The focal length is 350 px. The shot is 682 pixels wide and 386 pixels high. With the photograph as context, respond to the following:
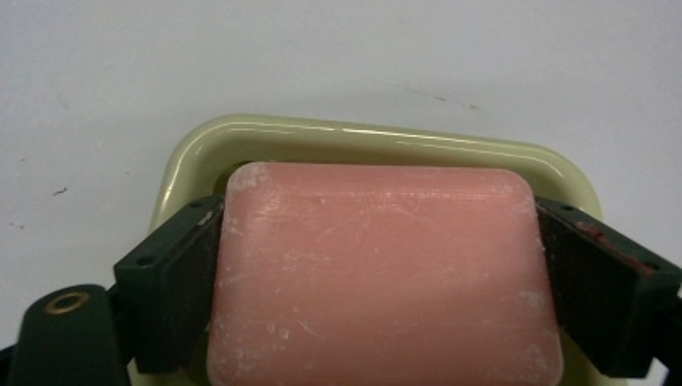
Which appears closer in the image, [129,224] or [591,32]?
[129,224]

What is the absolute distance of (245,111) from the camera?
13.5cm

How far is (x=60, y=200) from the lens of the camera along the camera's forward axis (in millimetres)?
120

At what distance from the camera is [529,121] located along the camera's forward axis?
140mm

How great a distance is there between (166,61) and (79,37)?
0.038 metres

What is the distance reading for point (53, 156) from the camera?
0.409 ft

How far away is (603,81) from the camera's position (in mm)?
148

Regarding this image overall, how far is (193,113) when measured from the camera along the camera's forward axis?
0.133 m

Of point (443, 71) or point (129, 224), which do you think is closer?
point (129, 224)

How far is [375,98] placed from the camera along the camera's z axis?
0.140m

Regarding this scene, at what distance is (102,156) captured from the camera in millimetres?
126

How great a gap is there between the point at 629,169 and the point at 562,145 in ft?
0.089

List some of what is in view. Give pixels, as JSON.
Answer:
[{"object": "pale dish", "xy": [378, 137]}]

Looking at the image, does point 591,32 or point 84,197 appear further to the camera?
point 591,32

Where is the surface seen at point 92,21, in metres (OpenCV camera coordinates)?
(-0.103, -0.071, 0.144)

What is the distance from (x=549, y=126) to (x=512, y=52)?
0.037m

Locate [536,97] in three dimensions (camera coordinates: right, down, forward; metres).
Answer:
(0.082, -0.040, 0.144)

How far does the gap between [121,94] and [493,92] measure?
14.8 centimetres
